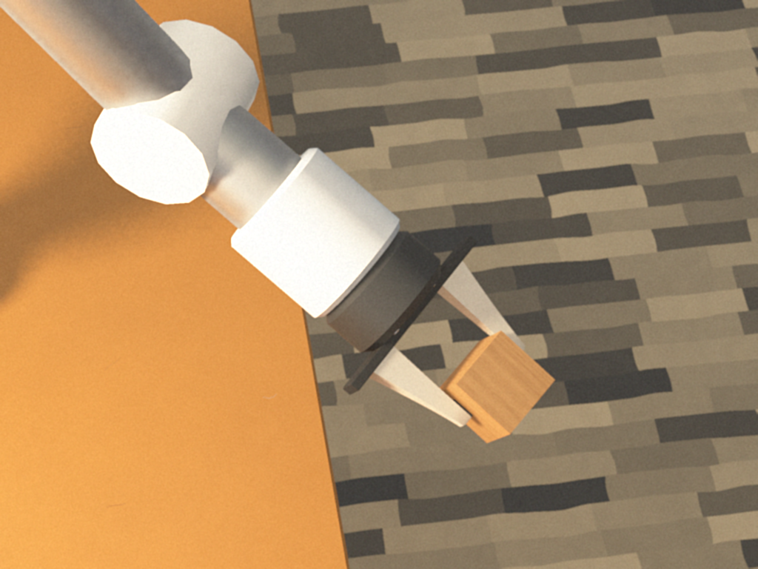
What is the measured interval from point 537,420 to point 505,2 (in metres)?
0.56

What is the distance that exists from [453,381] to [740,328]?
3.932ft

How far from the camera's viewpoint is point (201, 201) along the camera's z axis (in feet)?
5.96

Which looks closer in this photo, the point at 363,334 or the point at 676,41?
the point at 363,334

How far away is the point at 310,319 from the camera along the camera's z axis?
2756mm

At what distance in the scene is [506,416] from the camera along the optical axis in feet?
5.21

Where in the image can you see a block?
(497,386)

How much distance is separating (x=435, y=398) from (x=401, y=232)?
0.314ft

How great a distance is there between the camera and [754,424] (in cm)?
268.2

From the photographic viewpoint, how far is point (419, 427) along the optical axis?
2.67 metres

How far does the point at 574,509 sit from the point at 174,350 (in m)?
0.94

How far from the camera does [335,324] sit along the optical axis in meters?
1.59

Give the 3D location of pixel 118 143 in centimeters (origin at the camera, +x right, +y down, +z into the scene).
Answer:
(-14.3, -7.8, 156.3)

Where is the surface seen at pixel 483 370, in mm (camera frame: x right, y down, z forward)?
(59, 48, 1589)

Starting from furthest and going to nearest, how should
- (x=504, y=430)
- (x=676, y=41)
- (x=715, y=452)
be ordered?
(x=676, y=41)
(x=715, y=452)
(x=504, y=430)

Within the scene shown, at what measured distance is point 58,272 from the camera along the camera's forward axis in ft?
5.83

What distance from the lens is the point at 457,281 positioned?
1608 mm

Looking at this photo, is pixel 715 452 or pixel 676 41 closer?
pixel 715 452
